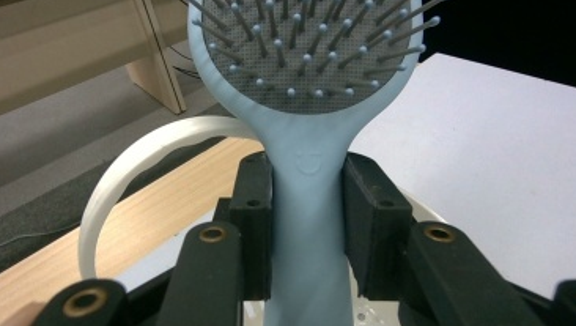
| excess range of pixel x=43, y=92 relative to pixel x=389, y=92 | 1162 mm |
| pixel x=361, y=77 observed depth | 92 mm |
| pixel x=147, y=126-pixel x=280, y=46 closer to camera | pixel x=280, y=46 |
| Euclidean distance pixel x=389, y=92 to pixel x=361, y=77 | 9 mm |
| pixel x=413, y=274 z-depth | 72 mm |
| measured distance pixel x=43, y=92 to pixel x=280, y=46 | 1513 mm |
